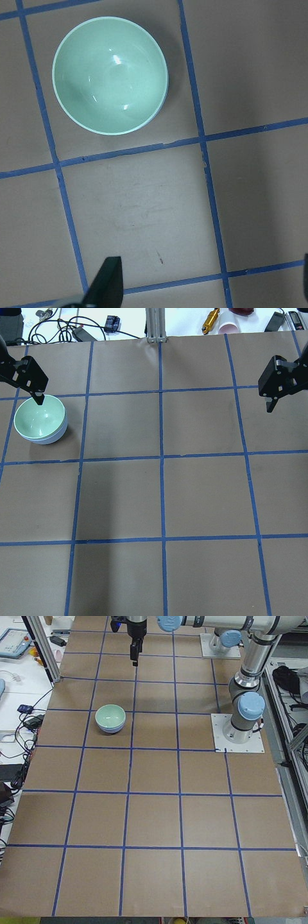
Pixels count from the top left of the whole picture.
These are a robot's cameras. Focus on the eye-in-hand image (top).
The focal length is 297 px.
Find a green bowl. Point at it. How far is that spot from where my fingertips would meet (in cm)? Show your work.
Where the fingertips would meet: at (210, 261), depth ≈ 16.0 cm
Green bowl: at (110, 76), depth ≈ 45.5 cm
Forward = object depth - fingertip depth = 45.5 - 16.0 = 29.5 cm
Right of the fingertips ≈ -13.1 cm
Down from the fingertips ≈ -17.8 cm
Distance = √(forward² + right² + down²) = √(29.5² + (-13.1)² + (-17.8)²) = 36.9 cm
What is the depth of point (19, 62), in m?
0.464
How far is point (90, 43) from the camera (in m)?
0.413
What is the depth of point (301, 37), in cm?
45.7
